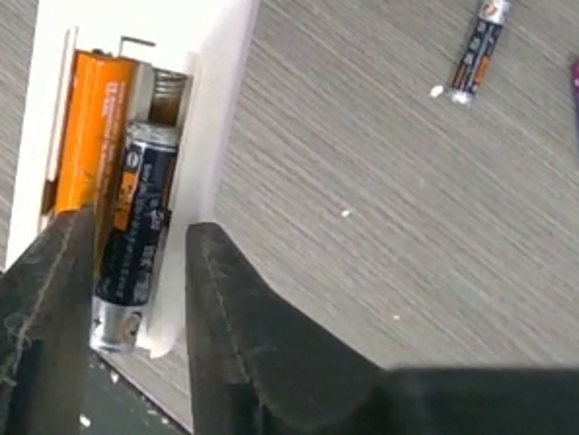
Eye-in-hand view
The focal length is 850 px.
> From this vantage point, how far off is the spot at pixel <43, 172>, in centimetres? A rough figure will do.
15
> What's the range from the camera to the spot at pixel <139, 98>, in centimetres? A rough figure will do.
14
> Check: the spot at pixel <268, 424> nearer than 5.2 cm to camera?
No
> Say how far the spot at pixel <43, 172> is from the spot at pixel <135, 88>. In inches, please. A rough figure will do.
1
